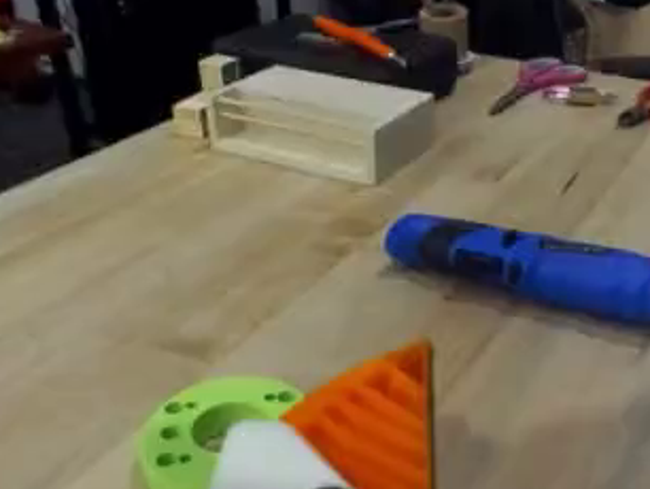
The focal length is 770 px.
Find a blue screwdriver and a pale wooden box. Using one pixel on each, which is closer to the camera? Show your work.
Blue screwdriver: pixel (608, 283), depth ≈ 48.3 cm
Pale wooden box: pixel (330, 126), depth ≈ 68.7 cm
Compare the depths: 48.3 < 68.7
Answer: blue screwdriver
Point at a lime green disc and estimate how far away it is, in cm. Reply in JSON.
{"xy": [183, 432], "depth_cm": 38.4}
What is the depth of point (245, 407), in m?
0.406
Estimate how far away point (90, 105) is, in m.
2.819
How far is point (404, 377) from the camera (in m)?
0.175
